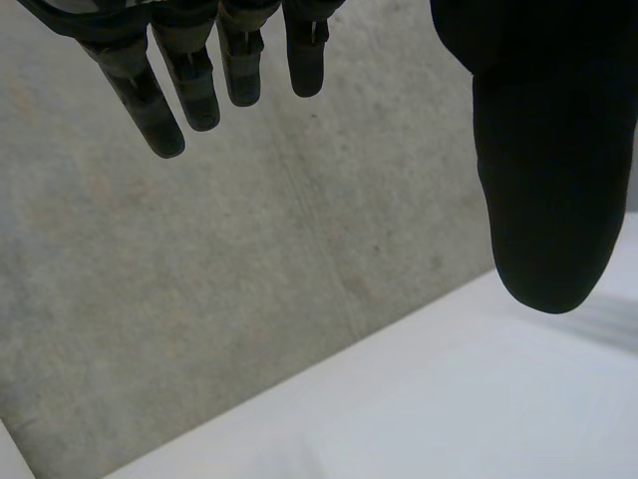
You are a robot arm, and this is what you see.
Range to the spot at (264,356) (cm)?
About 70.9 cm.
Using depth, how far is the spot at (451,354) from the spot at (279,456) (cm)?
About 30.1 cm.
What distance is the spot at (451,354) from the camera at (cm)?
About 62.0 cm.
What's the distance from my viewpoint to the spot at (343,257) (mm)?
About 745 mm.
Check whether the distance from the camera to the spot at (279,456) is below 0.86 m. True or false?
True.
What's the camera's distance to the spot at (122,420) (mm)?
About 646 mm.
